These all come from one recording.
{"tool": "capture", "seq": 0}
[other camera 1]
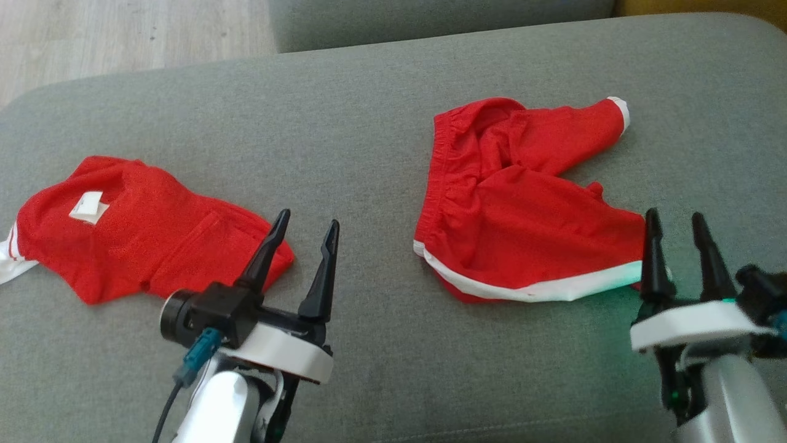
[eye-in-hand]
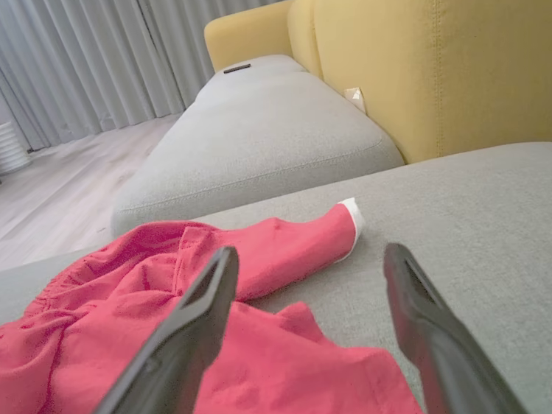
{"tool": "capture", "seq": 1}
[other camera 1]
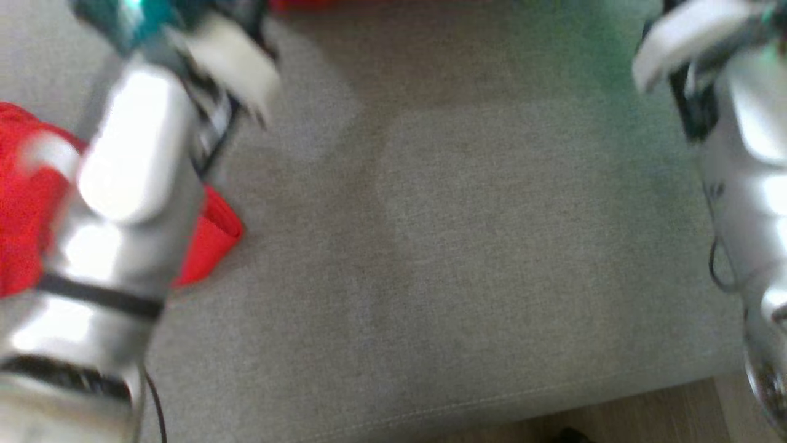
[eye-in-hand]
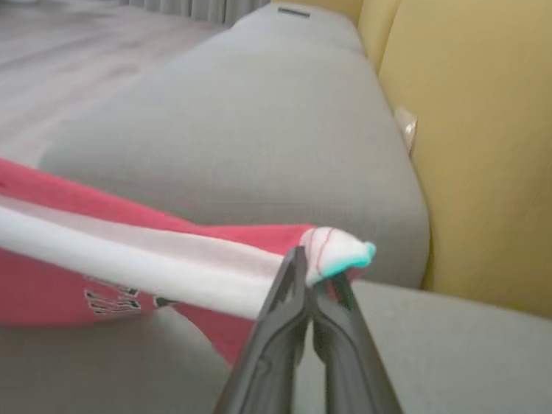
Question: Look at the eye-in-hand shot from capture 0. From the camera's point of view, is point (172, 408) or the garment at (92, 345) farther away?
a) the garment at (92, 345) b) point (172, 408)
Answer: a

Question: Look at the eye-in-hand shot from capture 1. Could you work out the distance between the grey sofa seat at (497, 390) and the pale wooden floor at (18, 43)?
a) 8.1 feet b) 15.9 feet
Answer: a

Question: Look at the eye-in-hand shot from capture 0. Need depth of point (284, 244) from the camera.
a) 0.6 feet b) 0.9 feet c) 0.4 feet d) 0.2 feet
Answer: b

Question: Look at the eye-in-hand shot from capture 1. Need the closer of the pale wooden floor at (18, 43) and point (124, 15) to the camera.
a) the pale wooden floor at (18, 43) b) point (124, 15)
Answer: a

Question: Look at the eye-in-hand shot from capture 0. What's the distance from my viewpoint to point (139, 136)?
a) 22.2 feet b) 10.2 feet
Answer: b

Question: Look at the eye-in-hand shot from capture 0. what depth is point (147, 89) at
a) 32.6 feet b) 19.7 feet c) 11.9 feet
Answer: c

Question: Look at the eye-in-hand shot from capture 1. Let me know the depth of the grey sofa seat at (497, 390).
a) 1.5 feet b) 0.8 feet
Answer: b

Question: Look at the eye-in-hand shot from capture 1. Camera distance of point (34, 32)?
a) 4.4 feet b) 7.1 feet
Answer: b

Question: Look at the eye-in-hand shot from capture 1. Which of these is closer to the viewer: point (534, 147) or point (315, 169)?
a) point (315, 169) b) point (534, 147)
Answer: b

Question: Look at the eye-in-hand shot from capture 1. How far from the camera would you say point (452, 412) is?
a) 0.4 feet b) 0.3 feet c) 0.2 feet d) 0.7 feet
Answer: d

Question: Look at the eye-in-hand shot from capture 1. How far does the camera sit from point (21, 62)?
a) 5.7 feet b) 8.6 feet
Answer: a

